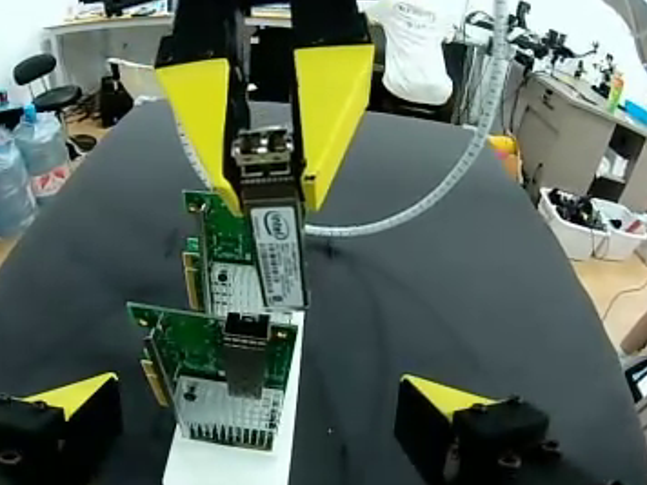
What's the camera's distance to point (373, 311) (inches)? approximately 13.5 in
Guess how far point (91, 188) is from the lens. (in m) approximately 0.425 m
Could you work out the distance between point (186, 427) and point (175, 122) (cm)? approximately 54.3 cm
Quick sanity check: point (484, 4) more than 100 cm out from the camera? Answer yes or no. yes
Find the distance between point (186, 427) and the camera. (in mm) approximately 183 mm
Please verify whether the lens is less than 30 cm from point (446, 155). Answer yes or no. no
